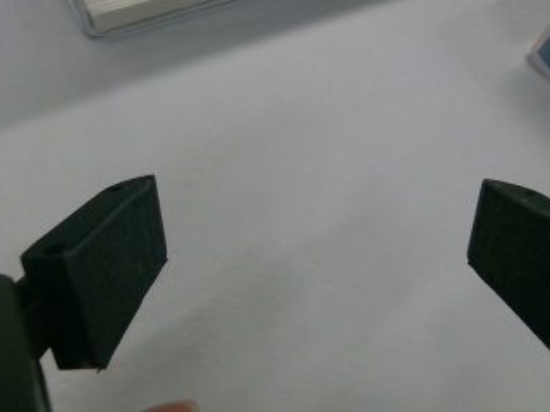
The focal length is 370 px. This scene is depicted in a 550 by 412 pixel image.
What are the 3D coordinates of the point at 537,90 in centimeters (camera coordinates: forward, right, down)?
(21.8, 16.0, -7.1)

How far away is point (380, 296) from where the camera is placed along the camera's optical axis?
150mm

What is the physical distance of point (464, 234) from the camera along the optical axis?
167mm

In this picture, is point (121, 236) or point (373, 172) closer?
point (121, 236)

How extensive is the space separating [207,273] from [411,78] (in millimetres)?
161

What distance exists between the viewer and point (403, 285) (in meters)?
0.153

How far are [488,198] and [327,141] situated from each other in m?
0.103

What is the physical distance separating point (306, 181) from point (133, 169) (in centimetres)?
7.9

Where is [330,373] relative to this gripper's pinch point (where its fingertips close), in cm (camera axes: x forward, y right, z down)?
(2.4, 0.5, 5.9)

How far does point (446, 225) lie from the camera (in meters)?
0.168

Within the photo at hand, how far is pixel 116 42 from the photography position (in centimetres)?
20.9

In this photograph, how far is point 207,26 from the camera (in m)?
0.222

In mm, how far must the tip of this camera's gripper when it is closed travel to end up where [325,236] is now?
52

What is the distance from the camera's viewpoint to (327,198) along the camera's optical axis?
170mm

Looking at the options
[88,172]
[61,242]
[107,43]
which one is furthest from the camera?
[107,43]

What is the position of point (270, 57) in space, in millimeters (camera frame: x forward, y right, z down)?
(213, -2, -85)

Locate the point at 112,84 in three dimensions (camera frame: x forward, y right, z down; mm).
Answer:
(194, -83, -62)

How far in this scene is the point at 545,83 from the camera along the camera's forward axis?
222mm

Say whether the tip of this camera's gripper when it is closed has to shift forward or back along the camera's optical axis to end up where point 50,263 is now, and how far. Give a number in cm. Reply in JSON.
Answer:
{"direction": "back", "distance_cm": 4.5}

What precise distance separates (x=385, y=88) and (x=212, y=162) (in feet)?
0.355

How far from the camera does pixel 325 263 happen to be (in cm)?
15.5

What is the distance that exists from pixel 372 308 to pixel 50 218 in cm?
13.5

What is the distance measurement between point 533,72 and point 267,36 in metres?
0.168

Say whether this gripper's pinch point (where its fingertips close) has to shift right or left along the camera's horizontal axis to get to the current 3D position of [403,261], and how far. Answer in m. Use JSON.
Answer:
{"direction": "right", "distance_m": 0.040}

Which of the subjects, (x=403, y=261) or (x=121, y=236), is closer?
(x=121, y=236)

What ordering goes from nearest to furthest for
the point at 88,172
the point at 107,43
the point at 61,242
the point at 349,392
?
1. the point at 61,242
2. the point at 349,392
3. the point at 88,172
4. the point at 107,43
